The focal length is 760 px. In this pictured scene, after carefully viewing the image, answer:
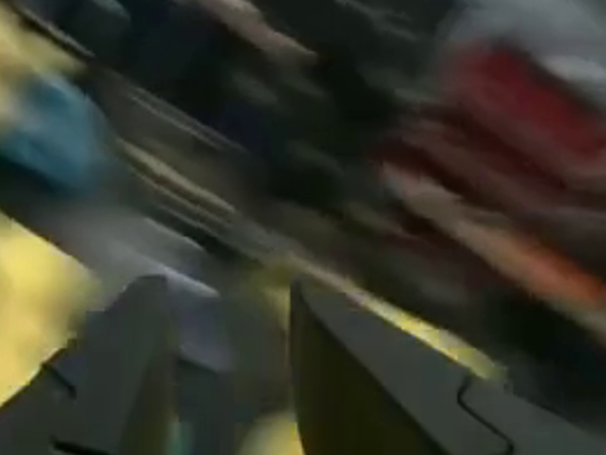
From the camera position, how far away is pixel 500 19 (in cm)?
368.7

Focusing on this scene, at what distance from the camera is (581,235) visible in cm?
386.2

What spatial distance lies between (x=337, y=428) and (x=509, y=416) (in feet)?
0.075

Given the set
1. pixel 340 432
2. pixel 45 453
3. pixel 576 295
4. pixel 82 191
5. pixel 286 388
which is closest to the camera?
pixel 45 453

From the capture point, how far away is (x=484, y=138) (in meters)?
3.853

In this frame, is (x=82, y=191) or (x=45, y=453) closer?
(x=45, y=453)

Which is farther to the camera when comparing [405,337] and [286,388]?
[286,388]

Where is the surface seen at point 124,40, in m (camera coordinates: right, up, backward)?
(-0.724, 0.759, -2.941)

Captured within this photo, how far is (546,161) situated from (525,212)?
0.268 meters

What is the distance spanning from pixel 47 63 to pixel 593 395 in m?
3.560

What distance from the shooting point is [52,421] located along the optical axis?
0.062 metres

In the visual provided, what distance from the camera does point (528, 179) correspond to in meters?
3.897

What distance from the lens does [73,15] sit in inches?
111.87

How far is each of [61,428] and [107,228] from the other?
0.588 metres

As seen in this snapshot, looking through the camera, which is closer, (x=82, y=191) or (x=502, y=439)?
(x=502, y=439)

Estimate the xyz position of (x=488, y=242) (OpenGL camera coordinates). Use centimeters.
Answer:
(80.8, -5.9, -357.9)

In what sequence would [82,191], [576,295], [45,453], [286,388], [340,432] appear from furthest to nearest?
[576,295] > [82,191] > [286,388] > [340,432] > [45,453]

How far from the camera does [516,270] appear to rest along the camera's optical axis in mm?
3606

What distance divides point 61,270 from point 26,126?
32.1 cm

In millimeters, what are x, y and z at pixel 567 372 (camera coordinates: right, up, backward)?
(1174, -650, -3730)

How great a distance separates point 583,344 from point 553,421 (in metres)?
3.916

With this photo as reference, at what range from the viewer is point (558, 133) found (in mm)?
3867

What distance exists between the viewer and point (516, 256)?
11.777ft
